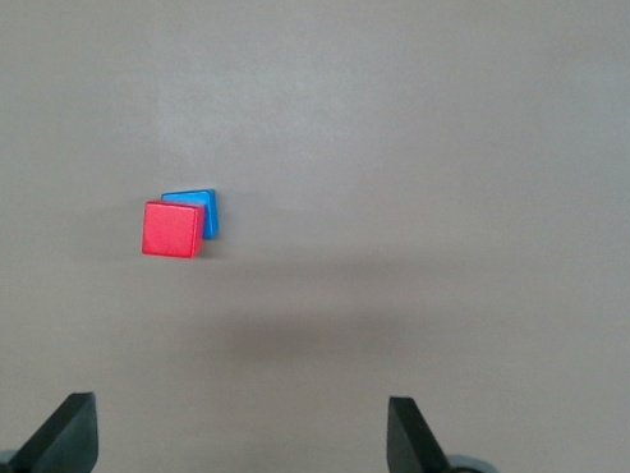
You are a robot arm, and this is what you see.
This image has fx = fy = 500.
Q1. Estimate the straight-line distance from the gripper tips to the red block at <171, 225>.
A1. Approx. 31.0 centimetres.

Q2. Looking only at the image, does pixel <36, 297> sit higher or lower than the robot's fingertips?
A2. Higher.

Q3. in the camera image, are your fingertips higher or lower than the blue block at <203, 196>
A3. Lower.

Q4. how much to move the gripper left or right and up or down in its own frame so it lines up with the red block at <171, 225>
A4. Left: 8.5 centimetres / up: 2.7 centimetres.

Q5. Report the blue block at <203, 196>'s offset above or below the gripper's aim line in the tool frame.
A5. Up: 5.1 centimetres.

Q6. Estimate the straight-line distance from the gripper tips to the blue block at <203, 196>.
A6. Approx. 36.1 centimetres.

